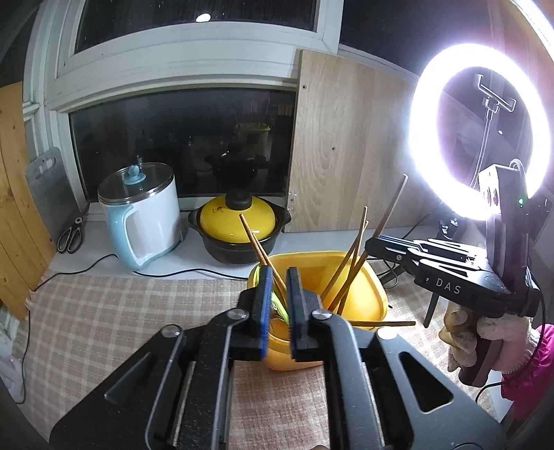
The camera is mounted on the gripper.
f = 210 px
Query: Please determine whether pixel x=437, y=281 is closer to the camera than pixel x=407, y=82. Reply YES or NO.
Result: YES
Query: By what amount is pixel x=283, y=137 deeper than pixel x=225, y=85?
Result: It's 0.120 m farther away.
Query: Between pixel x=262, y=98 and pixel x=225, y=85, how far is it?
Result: I get 0.093 m.
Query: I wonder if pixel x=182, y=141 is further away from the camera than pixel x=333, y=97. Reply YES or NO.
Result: YES
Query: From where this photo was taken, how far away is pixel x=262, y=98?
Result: Roughly 0.433 m.
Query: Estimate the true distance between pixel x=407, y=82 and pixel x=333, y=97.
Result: The distance is about 0.217 m.
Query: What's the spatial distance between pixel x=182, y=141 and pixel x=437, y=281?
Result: That's roughly 0.533 m.
